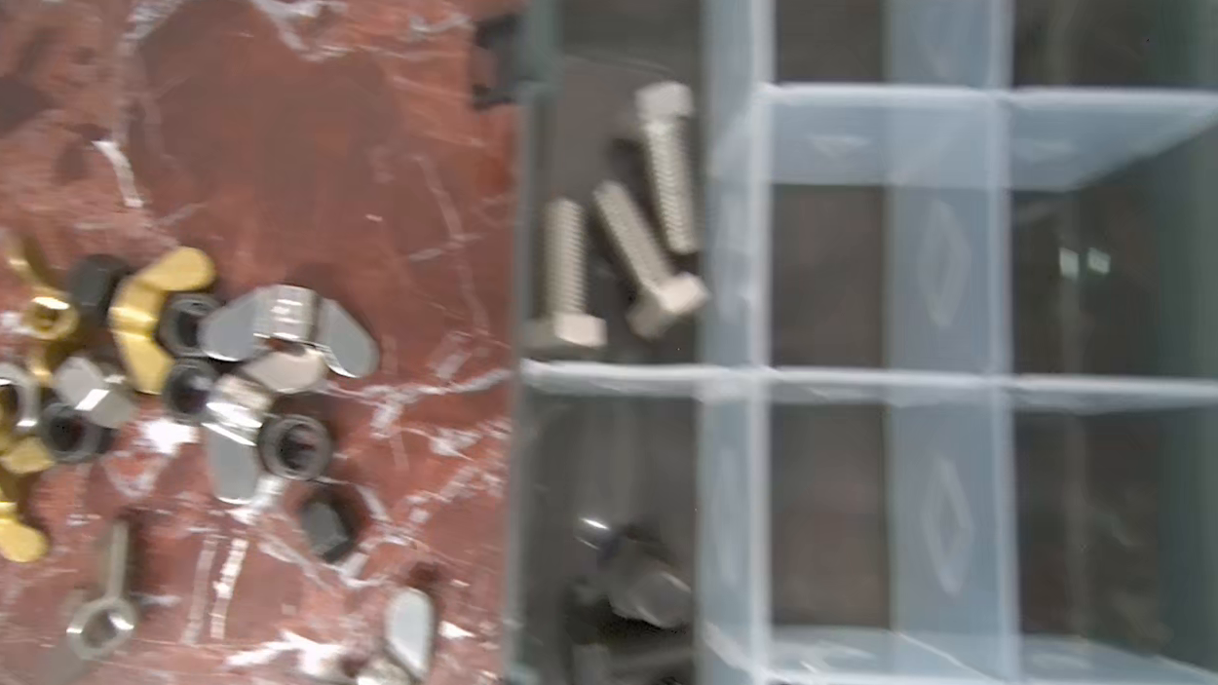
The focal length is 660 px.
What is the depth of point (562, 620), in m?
0.225
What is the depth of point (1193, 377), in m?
0.184
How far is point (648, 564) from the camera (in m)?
0.198
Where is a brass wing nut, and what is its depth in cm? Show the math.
Position in the image: (179, 271)
Endpoints: (125, 367), (184, 246)
Apparent size = √((184 - 125)² + (367 - 246)²) = 135 px
Actual size ≈ 4.4 cm
Depth = focal length × actual size / apparent size = 660 × 4.4 / 135 = 21.5 cm
